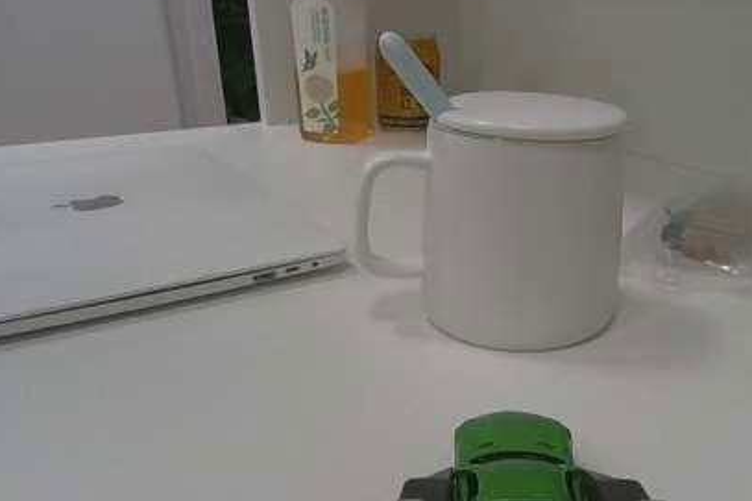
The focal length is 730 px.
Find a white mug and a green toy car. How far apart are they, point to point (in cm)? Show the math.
White mug: at (520, 217), depth ≈ 28.9 cm
Green toy car: at (516, 492), depth ≈ 19.3 cm
Offset across the image ≈ 8.9 cm
Depth offset = 28.9 - 19.3 = 9.6 cm
Distance = sqrt(offset across the image^2 + depth offset^2) = sqrt(8.9^2 + 9.6^2) = 13.1 cm
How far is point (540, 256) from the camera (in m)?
0.296
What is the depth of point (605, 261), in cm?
31.3
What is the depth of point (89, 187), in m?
0.486
